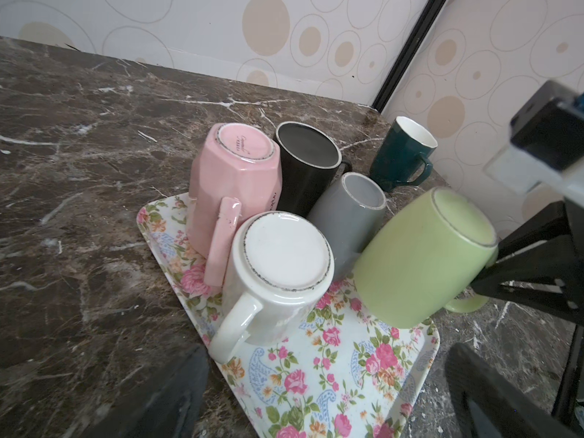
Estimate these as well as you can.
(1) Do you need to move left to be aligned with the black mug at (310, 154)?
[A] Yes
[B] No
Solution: [A]
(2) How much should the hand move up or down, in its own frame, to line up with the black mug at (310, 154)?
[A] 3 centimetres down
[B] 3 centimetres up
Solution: [B]
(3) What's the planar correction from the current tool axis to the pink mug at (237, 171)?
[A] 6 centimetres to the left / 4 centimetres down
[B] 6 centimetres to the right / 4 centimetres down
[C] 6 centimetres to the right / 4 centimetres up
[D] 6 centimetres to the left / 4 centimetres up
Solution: [D]
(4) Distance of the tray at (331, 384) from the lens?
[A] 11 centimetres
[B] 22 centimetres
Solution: [B]
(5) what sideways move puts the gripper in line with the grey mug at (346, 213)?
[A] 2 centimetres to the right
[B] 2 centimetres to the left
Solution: [A]
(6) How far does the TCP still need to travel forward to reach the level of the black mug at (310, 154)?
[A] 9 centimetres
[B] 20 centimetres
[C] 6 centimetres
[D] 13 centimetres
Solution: [B]
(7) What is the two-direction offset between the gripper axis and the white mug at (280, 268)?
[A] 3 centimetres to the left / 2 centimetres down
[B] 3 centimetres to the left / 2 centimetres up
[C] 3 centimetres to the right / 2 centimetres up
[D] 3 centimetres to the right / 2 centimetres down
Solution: [A]
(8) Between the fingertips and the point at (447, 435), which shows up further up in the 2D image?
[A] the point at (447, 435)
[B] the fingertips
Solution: [B]
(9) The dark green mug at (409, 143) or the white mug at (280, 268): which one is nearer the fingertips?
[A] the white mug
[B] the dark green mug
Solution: [A]
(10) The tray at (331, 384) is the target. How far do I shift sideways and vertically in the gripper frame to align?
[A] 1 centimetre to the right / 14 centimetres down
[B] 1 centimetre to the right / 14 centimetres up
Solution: [A]
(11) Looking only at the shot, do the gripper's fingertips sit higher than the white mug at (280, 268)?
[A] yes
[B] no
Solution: [B]
